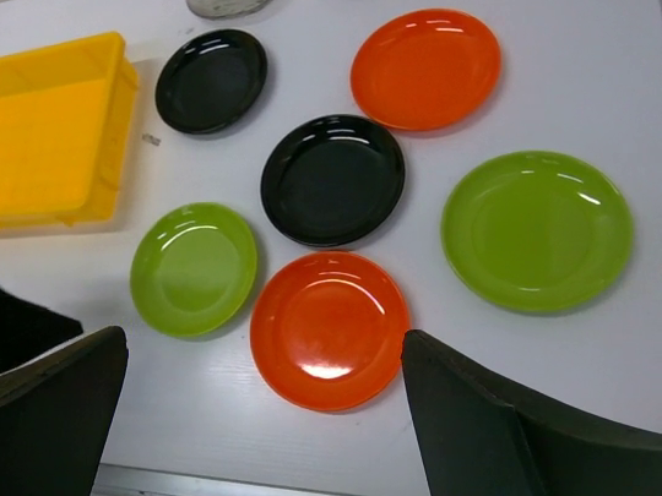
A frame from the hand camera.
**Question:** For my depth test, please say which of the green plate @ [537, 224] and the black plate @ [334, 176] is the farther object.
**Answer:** the black plate

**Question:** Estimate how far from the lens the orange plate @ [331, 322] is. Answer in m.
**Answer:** Close to 0.462m.

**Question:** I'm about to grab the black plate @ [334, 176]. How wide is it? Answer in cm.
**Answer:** That'd be about 14.9cm.

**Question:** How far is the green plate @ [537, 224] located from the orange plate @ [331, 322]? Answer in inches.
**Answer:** About 8.1in apart.

